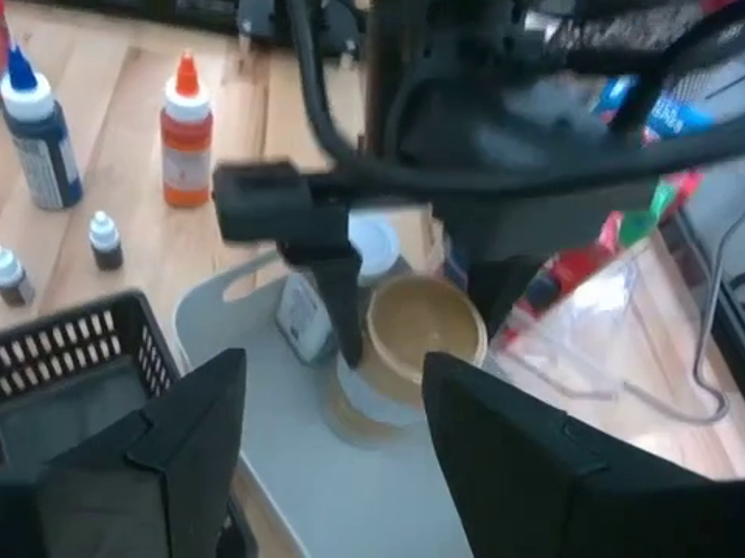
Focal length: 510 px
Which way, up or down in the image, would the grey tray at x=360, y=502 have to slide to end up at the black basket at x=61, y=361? up
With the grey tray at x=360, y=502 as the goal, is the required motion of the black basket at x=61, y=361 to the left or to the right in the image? right
